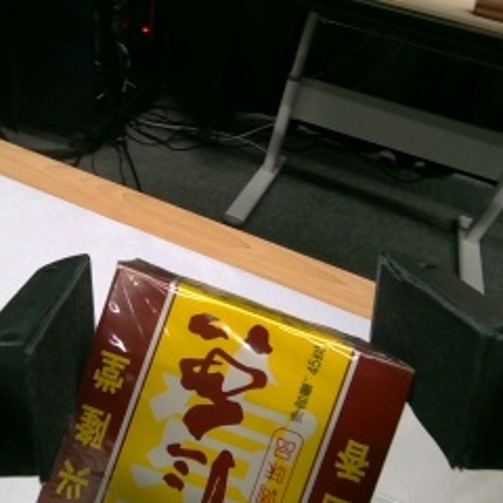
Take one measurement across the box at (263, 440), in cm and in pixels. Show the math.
Physical span ~ 5.4 cm
Edges: (82, 378), (375, 479)
Apparent span = sqrt((375 - 82)**2 + (479 - 378)**2) = 310 px
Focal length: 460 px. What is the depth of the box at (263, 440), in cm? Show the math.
Distance from the camera = focal length * physical span / apparent span = 460 * 5.4 / 310 = 8.0 cm
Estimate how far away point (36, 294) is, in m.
0.08
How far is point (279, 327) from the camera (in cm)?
7.9
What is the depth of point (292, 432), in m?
0.08
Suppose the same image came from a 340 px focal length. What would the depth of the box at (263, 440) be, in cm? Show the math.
Distance from the camera = focal length * physical span / apparent span = 340 * 5.4 / 310 = 5.9 cm
